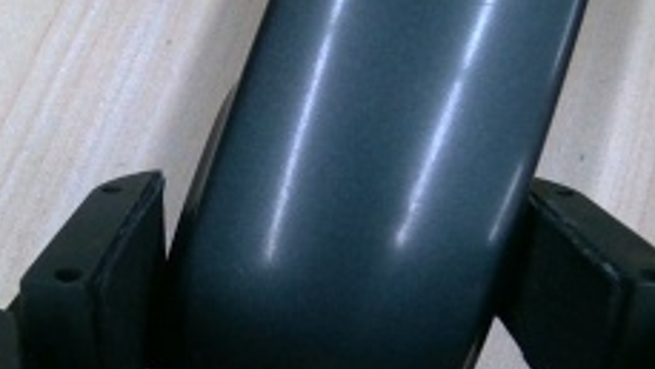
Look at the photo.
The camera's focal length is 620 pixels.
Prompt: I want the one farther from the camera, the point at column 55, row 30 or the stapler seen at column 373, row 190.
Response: the point at column 55, row 30

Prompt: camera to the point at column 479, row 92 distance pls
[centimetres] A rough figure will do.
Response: 8 centimetres

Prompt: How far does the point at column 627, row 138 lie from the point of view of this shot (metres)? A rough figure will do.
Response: 0.16 metres

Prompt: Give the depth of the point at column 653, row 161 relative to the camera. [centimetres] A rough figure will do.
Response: 15 centimetres

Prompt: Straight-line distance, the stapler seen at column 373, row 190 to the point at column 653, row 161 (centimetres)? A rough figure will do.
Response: 11 centimetres

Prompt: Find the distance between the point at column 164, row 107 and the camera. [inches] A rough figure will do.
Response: 6 inches

